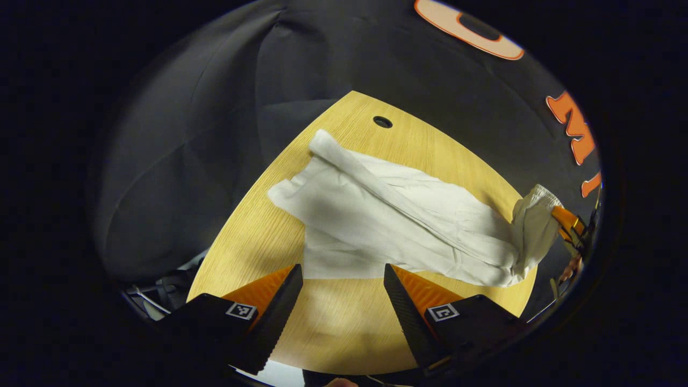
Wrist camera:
From the lens, the spot at (216,276) is about 156 mm away.
From the spot at (227,259) to the spot at (416,97) it is 598 mm.
In this photo, of the spot at (265,145) and the spot at (416,97), the one closer to the camera is the spot at (416,97).
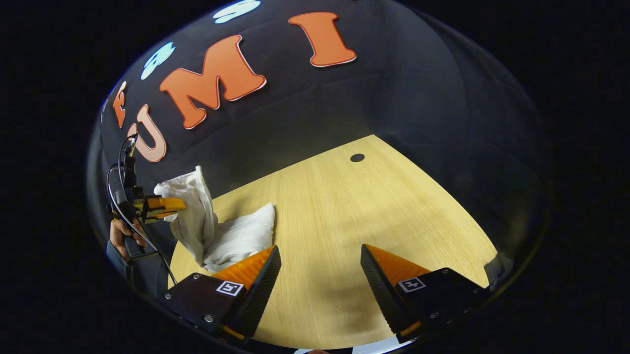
From the lens, the spot at (221,90) is about 376 mm away.
From the spot at (393,100) to the spot at (345,141) it is 296 mm.
In this photo, of the spot at (393,100) and the spot at (425,238), the one closer to the camera is the spot at (425,238).
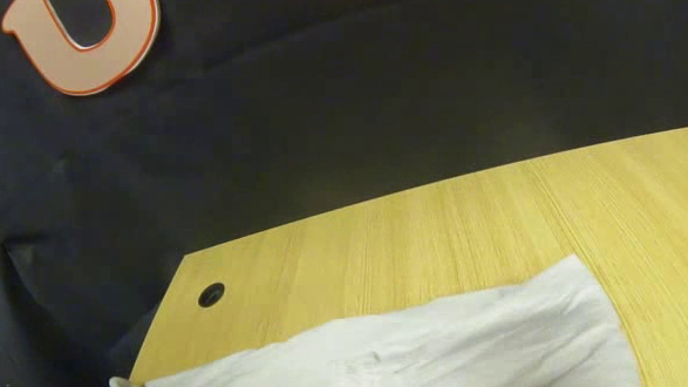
From the lens, the spot at (189,202) is about 750 mm away.
From the spot at (676,347) to the spot at (525,66) it is 432 mm.
In this photo, of the spot at (478,171) and the spot at (385,266), the one closer to the camera is the spot at (385,266).
